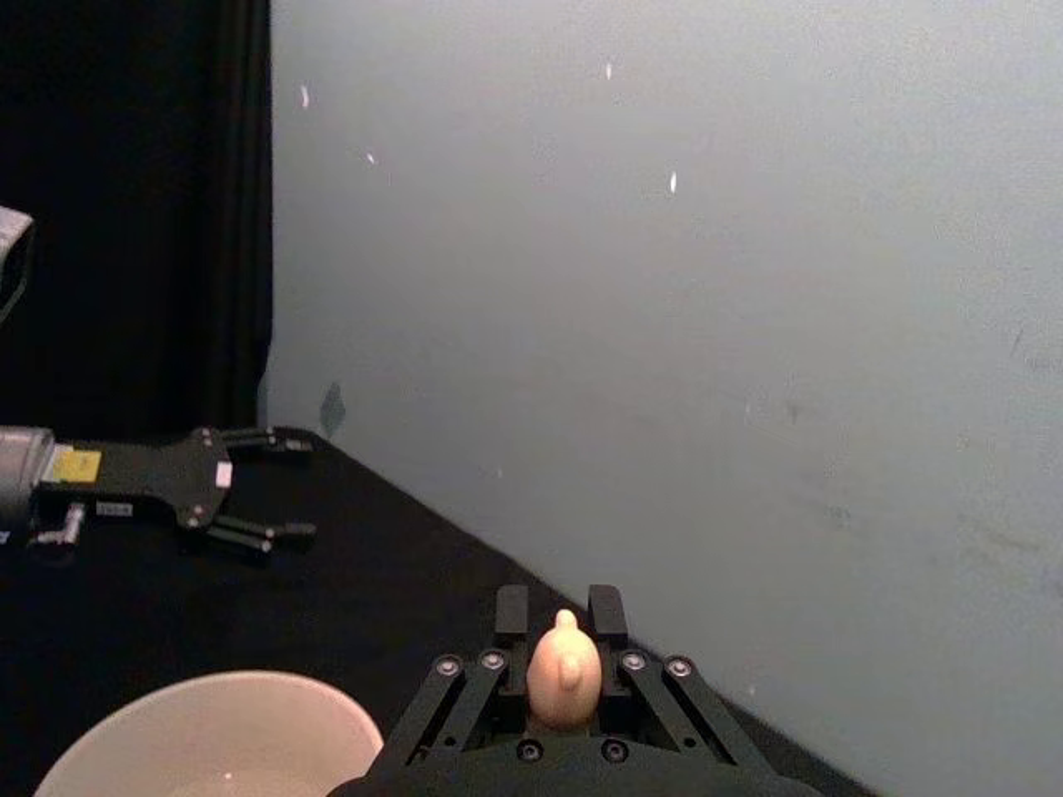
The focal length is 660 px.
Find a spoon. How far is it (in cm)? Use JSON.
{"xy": [562, 664], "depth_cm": 13.1}
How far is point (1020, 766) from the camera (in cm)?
35.6
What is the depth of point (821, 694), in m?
0.431
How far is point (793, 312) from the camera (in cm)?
42.7
